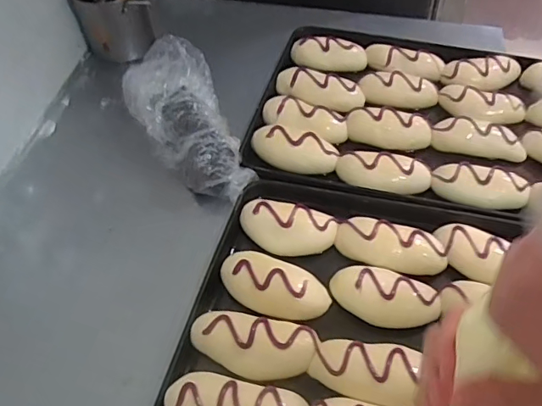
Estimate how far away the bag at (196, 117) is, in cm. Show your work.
Edge pixels: (156, 39), (232, 202)
Actual span ≈ 27.9 cm
Apparent span = √((232 − 156)² + (202 − 39)²) = 180 px
Focal length ≈ 490 px
Distance = focal length × actual span / apparent span = 490 × 27.9 / 180 = 76.0 cm
